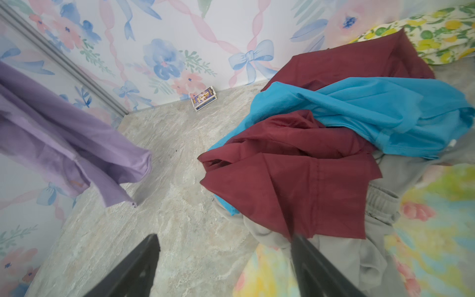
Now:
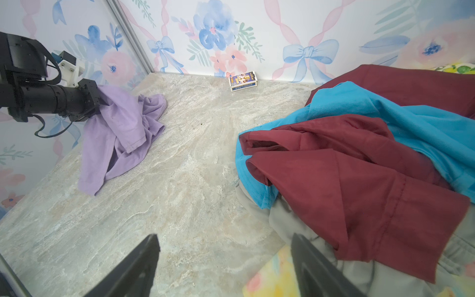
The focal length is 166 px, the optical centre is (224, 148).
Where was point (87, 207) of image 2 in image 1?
[95, 259]
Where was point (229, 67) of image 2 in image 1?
[190, 89]
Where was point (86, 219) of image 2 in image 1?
[96, 271]
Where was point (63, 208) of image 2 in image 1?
[75, 266]
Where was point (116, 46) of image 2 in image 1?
[86, 104]
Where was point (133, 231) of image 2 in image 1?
hidden
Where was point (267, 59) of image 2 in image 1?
[219, 72]
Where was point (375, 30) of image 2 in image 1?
[296, 22]
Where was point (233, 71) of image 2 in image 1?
[195, 91]
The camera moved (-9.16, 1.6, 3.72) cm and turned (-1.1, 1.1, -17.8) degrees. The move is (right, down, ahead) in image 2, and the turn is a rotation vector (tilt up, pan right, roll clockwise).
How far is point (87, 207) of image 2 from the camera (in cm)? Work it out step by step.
Match in image 1: (95, 259)
Lens distortion: small, but non-square pixels can throw off triangulation
Depth by eye ~ 41.8 cm
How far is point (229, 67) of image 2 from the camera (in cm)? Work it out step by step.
Match in image 1: (190, 89)
Lens distortion: small, but non-square pixels can throw off triangulation
Depth by eye ~ 62.5 cm
